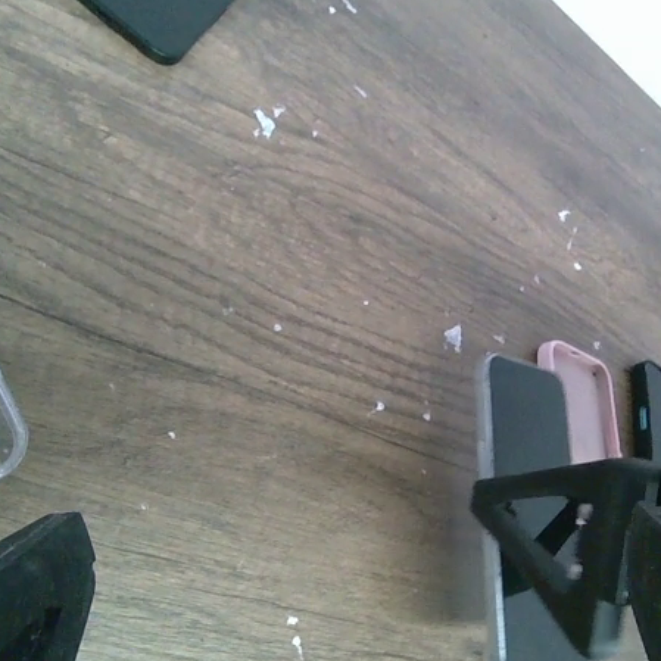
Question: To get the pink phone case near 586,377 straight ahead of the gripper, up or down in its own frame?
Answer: down

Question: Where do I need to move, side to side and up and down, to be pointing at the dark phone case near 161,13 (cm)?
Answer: 9.6 centimeters to the left; 9.7 centimeters up

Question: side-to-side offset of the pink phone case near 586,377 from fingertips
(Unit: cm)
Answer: 17.2 centimeters to the right

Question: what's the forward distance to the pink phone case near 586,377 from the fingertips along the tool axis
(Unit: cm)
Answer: 30.3 centimeters

